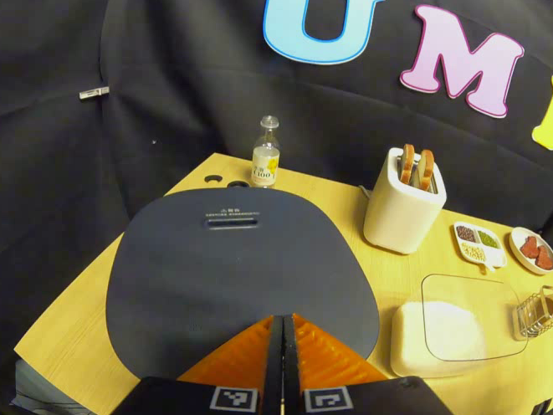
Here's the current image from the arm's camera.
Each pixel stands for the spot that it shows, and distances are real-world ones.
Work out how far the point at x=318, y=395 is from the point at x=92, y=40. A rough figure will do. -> The direct distance between the point at x=318, y=395 and the point at x=92, y=40 works out to 95 centimeters.
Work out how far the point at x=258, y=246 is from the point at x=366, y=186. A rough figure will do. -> The direct distance between the point at x=258, y=246 and the point at x=366, y=186 works out to 59 centimeters.
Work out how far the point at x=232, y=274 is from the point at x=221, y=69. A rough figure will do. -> The direct distance between the point at x=232, y=274 and the point at x=221, y=69 works out to 64 centimeters.
